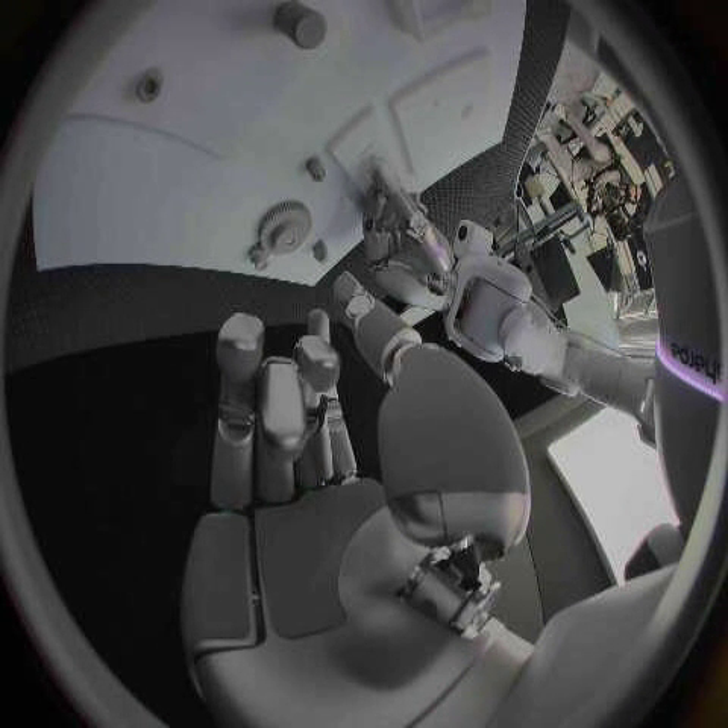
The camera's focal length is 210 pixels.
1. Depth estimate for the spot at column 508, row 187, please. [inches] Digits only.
13.4
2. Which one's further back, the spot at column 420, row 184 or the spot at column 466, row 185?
spot at column 466, row 185
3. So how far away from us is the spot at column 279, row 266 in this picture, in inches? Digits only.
10.4
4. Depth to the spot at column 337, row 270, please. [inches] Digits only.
14.8
